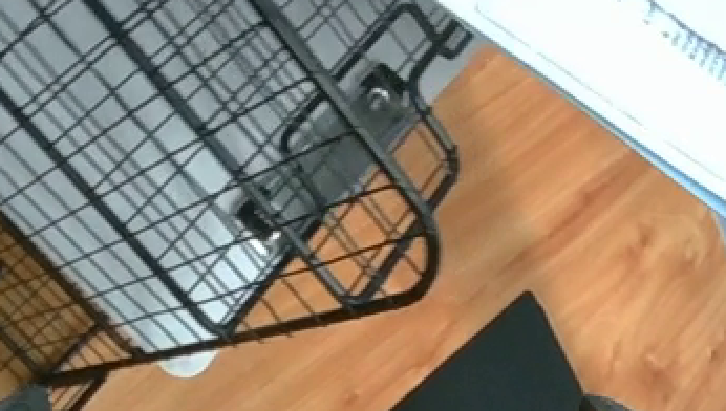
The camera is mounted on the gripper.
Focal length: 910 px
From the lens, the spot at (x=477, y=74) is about 60.5 cm away.
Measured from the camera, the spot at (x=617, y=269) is 66.2 cm away.
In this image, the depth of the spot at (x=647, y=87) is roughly 27.4 cm.
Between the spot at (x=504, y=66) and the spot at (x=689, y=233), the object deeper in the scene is the spot at (x=689, y=233).
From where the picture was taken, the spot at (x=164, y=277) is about 26.3 cm away.
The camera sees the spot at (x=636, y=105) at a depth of 27.3 cm.
